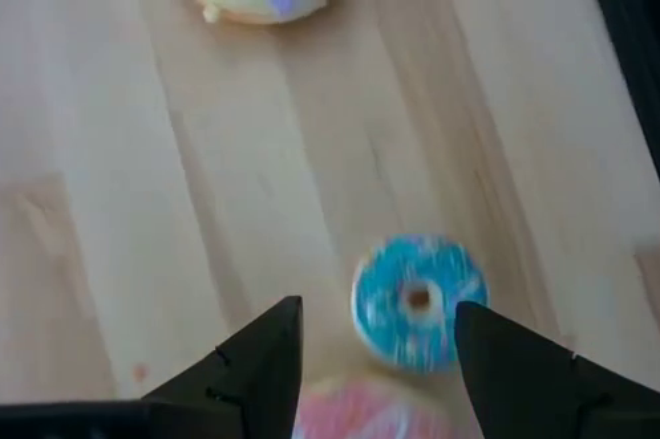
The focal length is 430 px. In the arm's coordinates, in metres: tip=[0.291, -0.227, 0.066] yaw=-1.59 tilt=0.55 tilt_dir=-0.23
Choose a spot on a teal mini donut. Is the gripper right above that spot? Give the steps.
Teal mini donut: pixel (420, 301)
Going straight down, the gripper lands at: (358, 321)
Gap right in the picture ~ 0.023 m
Gap up in the picture ~ 0.007 m
Picture right, in the arm's axes = (cos(yaw), sin(yaw)) = (cos(-1.59), sin(-1.59)) = (-0.019, -1.000)
Picture up, in the arm's axes = (-sin(yaw), cos(yaw)) = (1.000, -0.019)
Move = gap right * picture right + gap up * picture up = 0.023 * (-0.019, -1.000) + 0.007 * (1.000, -0.019) = (0.007, -0.023) m
New position = tip + move = (0.291, -0.227) + (0.007, -0.023) = (0.298, -0.250) m
Distance to move = sqrt(0.007**2 + (-0.023)**2) = 0.024 m
Lined up (within 0.02 m)? 0.024 >= 0.02, so no
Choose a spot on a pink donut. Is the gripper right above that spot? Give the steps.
Pink donut: pixel (385, 427)
Going straight down, the gripper lands at: (358, 321)
Gap right in the picture ~ 0.010 m
Gap up in the picture ~ -0.038 m
Picture right, in the arm's axes = (cos(yaw), sin(yaw)) = (cos(-1.59), sin(-1.59)) = (-0.019, -1.000)
Picture up, in the arm's axes = (-sin(yaw), cos(yaw)) = (1.000, -0.019)
Move = gap right * picture right + gap up * picture up = 0.010 * (-0.019, -1.000) + (-0.038) * (1.000, -0.019) = (-0.038, -0.009) m
New position = tip + move = (0.291, -0.227) + (-0.038, -0.009) = (0.253, -0.236) m
Distance to move = sqrt((-0.038)**2 + (-0.009)**2) = 0.039 m
Lined up (within 0.02 m)? 0.039 >= 0.02, so no
